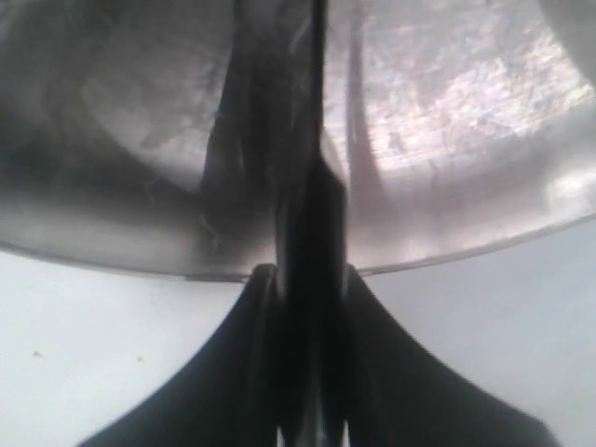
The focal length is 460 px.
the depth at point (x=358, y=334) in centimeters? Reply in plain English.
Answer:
Point (x=358, y=334) sits about 8cm away.
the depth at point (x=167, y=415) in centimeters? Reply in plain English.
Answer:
Point (x=167, y=415) sits about 6cm away.
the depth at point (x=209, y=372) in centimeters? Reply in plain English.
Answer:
Point (x=209, y=372) sits about 7cm away.
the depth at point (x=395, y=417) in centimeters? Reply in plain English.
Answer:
Point (x=395, y=417) sits about 6cm away.
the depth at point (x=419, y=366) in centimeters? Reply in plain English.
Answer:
Point (x=419, y=366) sits about 7cm away.
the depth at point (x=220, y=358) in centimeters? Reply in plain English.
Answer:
Point (x=220, y=358) sits about 8cm away.
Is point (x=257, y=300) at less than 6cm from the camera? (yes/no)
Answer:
No
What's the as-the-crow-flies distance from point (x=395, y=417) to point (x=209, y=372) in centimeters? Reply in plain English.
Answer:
I get 3cm.
